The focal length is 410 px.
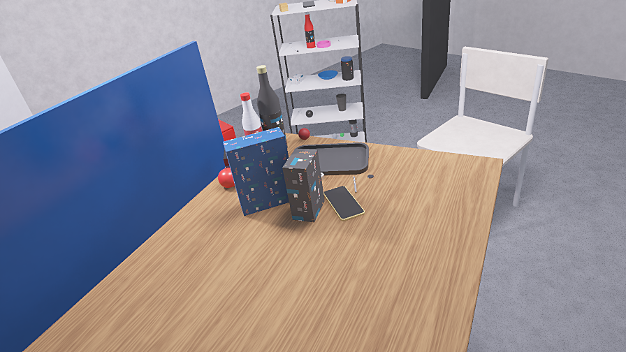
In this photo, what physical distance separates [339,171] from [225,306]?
1.811 ft

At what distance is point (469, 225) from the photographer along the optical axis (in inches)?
40.02

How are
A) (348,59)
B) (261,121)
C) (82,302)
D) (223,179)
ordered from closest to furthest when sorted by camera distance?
(82,302), (223,179), (261,121), (348,59)

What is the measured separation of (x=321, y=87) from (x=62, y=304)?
204.7 centimetres

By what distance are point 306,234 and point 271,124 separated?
0.467 metres

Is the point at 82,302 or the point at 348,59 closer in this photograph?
the point at 82,302

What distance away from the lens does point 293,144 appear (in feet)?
4.871

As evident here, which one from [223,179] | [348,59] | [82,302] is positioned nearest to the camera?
[82,302]

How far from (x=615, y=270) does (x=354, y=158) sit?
4.738ft

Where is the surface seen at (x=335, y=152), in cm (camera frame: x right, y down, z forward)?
(7.7, -7.9, 139.1)

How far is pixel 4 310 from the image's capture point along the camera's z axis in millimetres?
1060

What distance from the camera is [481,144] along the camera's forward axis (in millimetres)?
2060

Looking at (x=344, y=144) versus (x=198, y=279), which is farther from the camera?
(x=344, y=144)

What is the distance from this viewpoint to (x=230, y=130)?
2.548 meters

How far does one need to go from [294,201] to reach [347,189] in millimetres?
191

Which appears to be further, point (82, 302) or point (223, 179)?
point (223, 179)

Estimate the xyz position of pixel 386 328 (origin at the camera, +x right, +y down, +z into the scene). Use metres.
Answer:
(0.143, 0.300, 0.805)

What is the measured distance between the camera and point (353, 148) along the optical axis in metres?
1.399

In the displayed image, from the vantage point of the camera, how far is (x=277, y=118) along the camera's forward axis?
1.377m

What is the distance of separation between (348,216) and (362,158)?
11.96 inches

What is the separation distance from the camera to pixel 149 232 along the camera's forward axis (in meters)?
1.462

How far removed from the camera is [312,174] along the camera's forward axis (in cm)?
105.7

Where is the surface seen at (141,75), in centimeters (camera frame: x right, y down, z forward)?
(-55.7, -32.8, 133.1)
